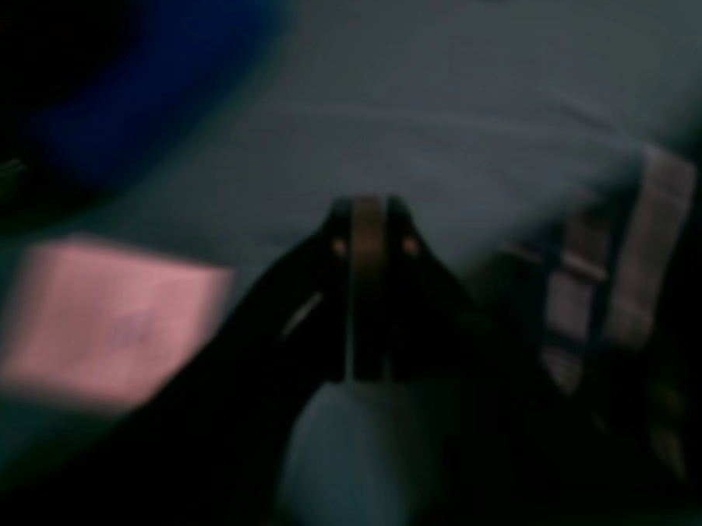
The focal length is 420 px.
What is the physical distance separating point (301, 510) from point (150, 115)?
19.4 cm

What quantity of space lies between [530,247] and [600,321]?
4.5 cm

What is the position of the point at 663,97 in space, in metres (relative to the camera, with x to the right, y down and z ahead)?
(0.149, -0.079, 0.195)

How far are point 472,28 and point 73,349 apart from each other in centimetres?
26.1

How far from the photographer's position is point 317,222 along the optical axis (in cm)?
21.1

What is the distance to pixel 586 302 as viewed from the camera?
0.614ft

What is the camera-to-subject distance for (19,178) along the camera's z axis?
239 mm

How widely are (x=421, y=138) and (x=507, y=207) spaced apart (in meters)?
0.054

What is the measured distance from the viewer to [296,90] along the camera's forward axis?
0.225m

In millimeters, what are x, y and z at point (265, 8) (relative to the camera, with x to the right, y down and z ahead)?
(-41, -122, 206)

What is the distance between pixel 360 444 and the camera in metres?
0.192

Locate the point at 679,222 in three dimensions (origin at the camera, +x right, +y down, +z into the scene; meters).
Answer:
(0.150, -0.018, 0.186)

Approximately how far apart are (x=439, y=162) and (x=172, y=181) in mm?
138

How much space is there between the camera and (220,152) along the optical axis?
225 mm

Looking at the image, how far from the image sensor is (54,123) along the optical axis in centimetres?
19.2

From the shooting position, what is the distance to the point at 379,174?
0.691 ft

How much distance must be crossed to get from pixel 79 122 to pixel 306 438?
0.175 meters

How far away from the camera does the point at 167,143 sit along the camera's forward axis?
0.230 metres
